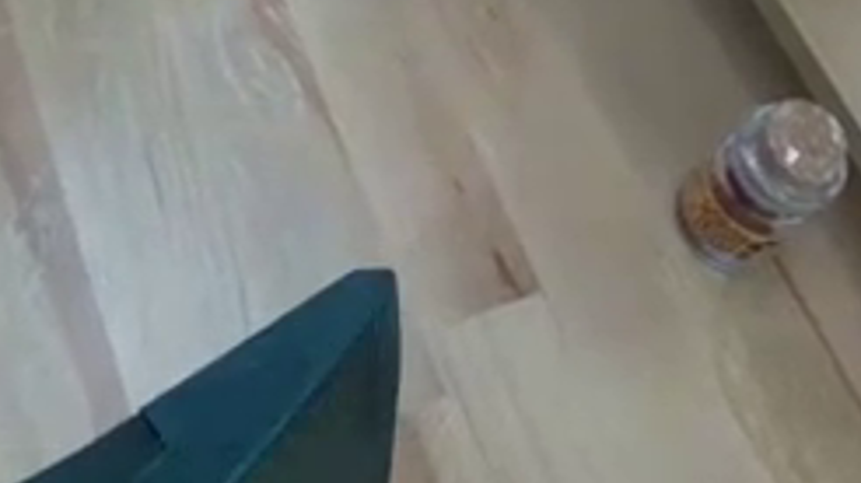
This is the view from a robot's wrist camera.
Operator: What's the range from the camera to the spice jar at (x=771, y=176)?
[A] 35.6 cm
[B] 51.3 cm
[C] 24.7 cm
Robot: A
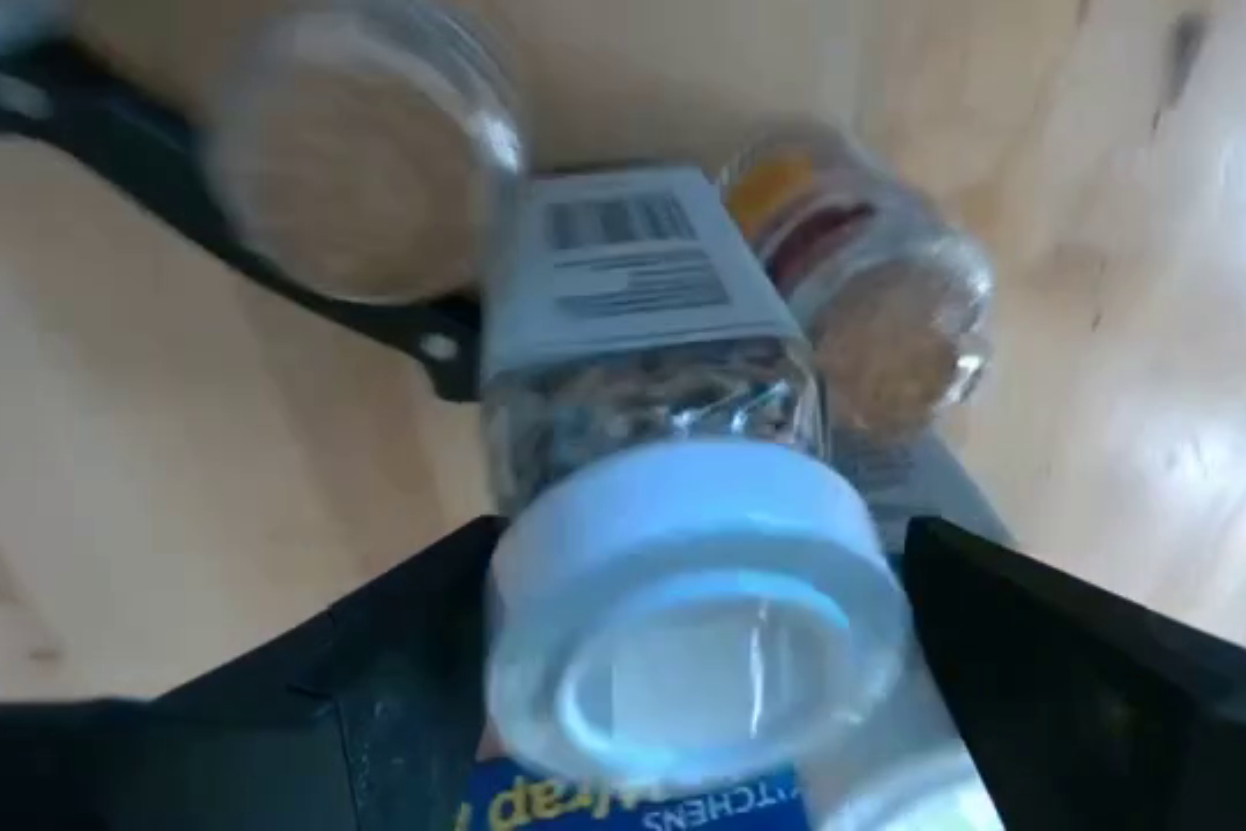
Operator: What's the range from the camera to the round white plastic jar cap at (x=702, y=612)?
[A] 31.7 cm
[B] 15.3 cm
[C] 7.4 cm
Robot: C
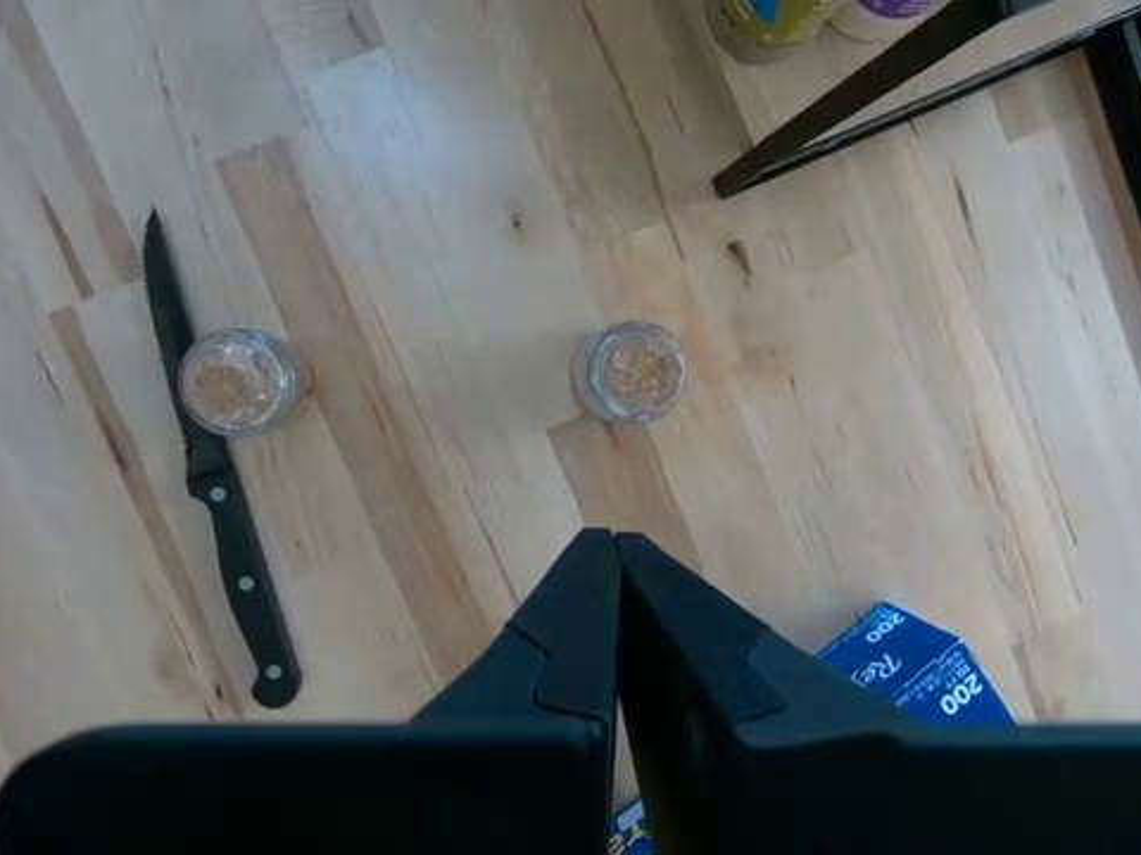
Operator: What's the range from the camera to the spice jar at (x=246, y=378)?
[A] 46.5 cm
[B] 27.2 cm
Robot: B
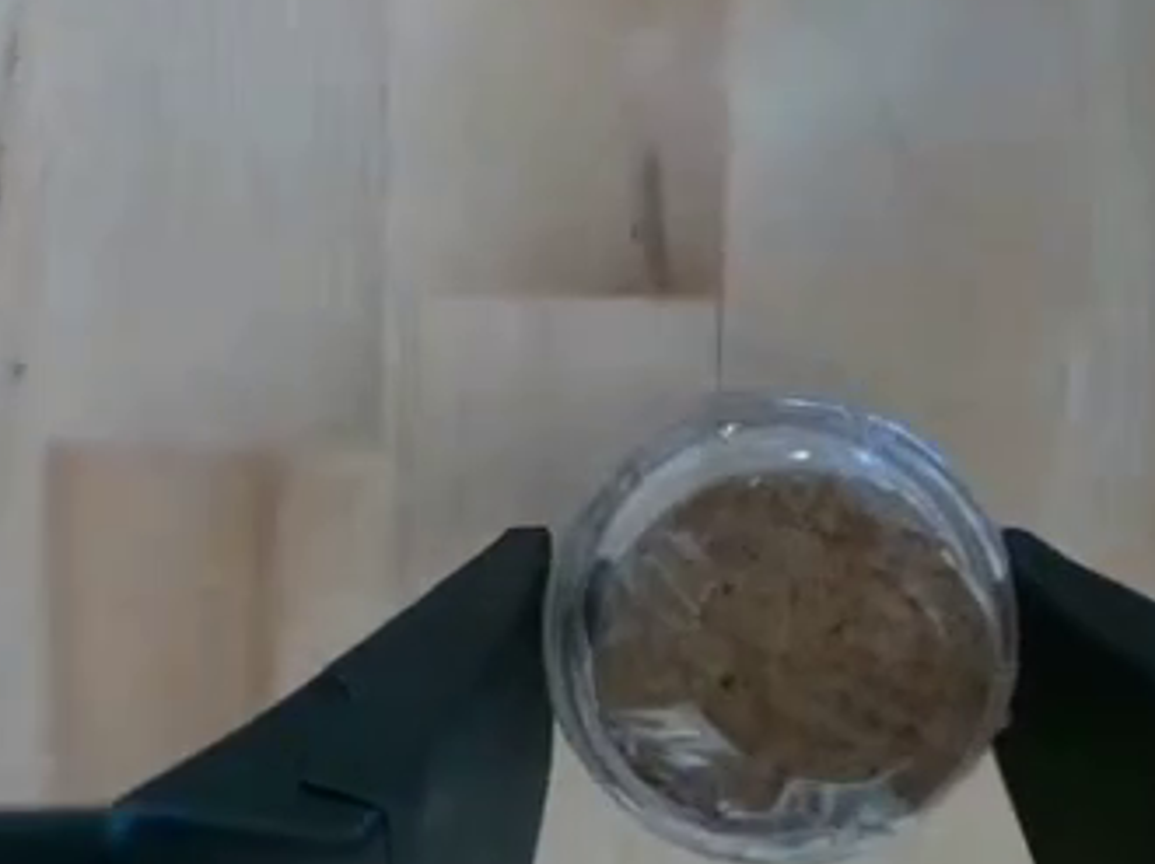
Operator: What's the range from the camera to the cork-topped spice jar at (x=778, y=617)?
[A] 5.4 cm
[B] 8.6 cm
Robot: B
